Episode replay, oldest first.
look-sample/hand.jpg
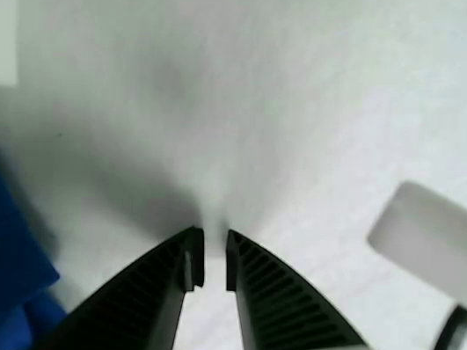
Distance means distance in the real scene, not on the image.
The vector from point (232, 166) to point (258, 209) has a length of 2 centimetres.
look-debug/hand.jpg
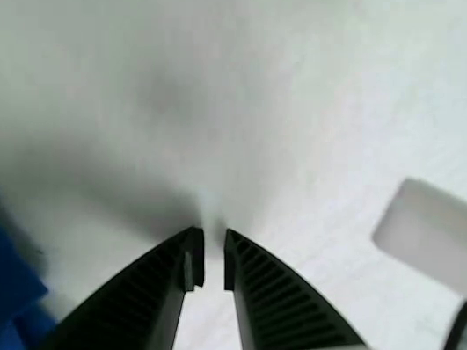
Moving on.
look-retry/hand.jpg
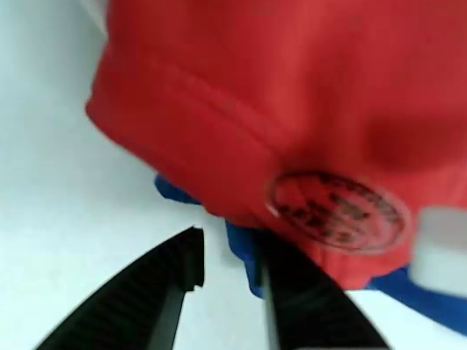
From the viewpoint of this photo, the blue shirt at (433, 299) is 12 centimetres away.
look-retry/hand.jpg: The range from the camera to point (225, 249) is 14 centimetres.
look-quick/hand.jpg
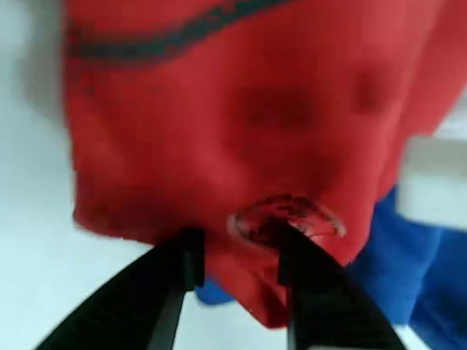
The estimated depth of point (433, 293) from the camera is 14 centimetres.
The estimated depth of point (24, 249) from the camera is 16 centimetres.
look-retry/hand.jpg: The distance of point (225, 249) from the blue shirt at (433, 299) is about 7 centimetres.
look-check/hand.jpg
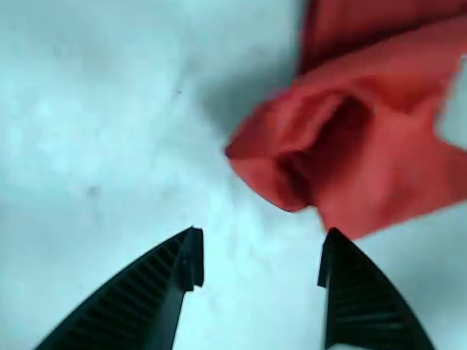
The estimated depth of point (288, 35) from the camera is 16 centimetres.
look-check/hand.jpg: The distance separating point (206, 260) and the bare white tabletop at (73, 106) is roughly 10 centimetres.
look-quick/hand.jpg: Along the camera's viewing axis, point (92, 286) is 17 centimetres out.
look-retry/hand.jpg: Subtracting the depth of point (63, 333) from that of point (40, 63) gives 4 centimetres.
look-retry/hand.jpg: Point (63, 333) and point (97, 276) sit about 7 centimetres from each other.
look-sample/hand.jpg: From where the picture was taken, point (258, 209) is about 13 centimetres away.
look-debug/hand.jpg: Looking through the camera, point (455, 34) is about 13 centimetres away.
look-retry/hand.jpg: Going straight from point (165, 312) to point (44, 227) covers 7 centimetres.
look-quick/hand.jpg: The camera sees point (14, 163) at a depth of 15 centimetres.
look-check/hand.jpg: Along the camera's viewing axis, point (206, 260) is 21 centimetres out.
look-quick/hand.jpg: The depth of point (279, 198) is 12 centimetres.
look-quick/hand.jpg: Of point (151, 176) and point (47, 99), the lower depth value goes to point (151, 176).
